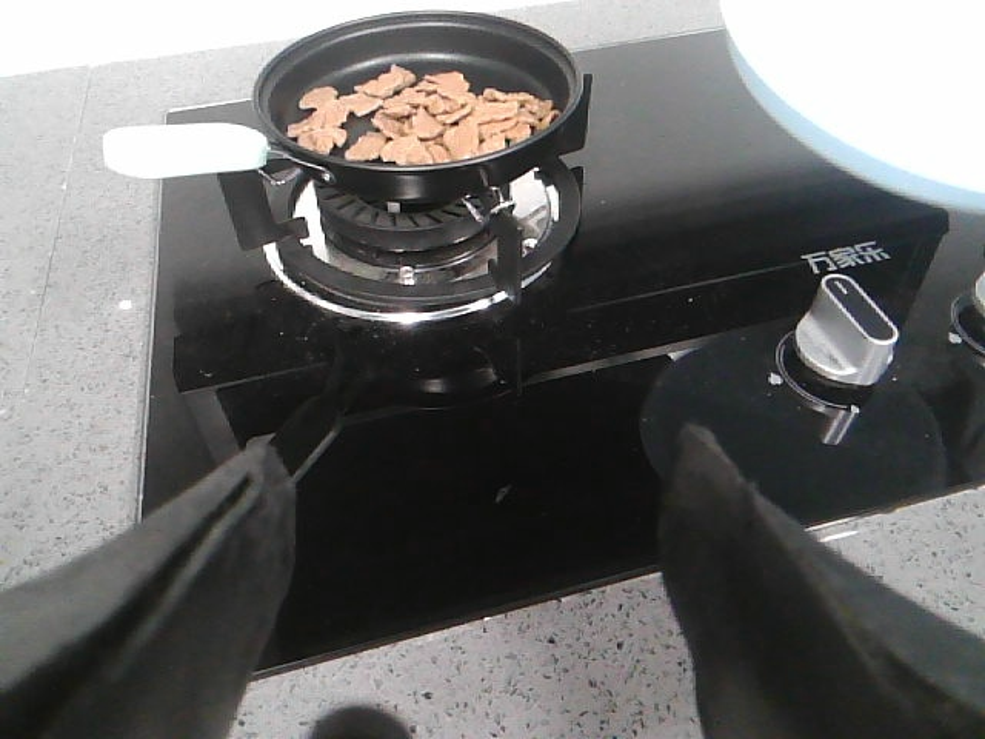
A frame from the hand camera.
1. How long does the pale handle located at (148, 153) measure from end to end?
6 centimetres
